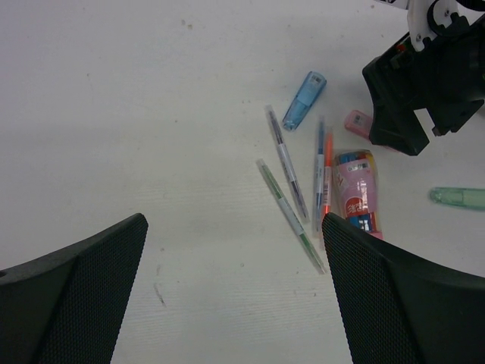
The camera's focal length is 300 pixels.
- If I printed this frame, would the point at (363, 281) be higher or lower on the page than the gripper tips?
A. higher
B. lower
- B. lower
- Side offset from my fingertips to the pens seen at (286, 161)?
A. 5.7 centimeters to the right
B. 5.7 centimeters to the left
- A. 5.7 centimeters to the right
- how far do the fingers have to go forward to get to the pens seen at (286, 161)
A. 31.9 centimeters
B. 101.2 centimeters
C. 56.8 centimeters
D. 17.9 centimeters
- D. 17.9 centimeters
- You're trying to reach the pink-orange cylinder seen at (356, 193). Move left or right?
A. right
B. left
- A. right
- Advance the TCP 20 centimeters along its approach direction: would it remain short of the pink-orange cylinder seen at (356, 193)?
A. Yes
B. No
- B. No
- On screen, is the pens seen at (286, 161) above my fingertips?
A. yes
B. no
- A. yes
